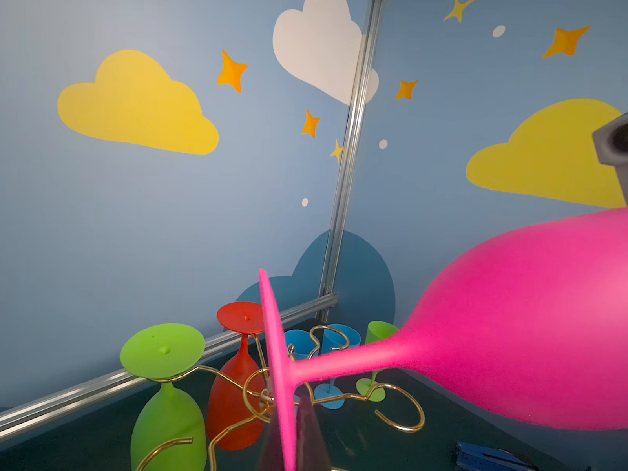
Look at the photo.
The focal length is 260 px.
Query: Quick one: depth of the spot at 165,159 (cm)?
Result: 47.4
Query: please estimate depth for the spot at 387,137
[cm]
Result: 81.1
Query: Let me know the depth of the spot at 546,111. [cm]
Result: 61.0
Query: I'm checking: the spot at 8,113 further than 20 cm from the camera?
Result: Yes
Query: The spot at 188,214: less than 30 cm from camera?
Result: No
